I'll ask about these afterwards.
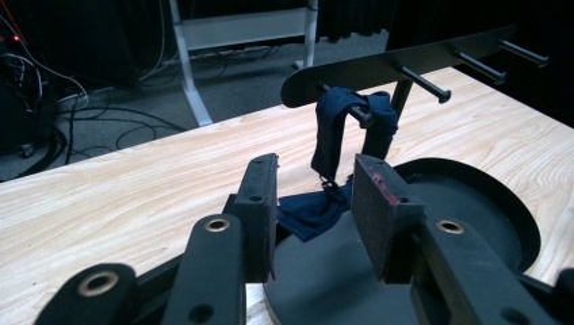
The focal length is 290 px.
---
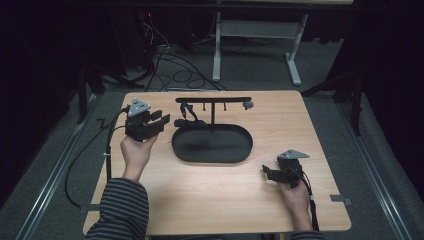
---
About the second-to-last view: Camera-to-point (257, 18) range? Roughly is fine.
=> roughly 1537 mm
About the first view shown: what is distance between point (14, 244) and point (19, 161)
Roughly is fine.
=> roughly 1273 mm
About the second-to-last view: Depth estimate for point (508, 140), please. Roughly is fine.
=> roughly 447 mm
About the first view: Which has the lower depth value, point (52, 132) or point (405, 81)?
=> point (405, 81)
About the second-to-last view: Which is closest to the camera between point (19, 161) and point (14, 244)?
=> point (14, 244)
